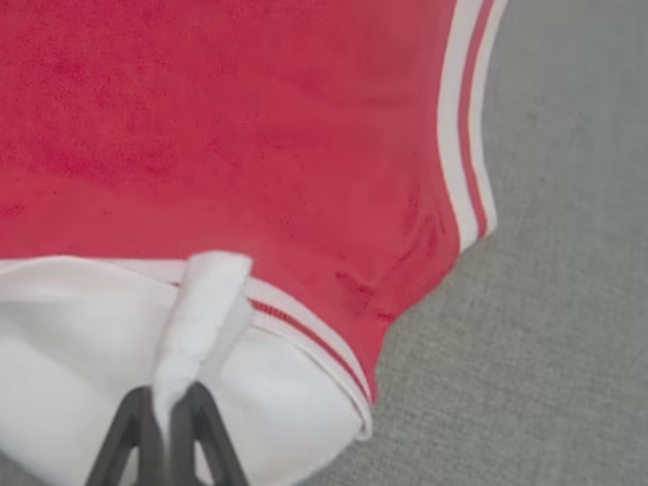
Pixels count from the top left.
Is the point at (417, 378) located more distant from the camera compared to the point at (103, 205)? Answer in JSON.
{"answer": true}
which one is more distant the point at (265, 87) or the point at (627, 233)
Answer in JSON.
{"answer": "point at (627, 233)"}
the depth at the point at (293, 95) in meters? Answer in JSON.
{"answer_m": 0.208}
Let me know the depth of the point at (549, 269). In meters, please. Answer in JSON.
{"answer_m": 0.229}
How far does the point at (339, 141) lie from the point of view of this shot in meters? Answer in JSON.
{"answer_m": 0.208}
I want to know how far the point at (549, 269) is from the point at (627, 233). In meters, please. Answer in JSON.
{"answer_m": 0.032}
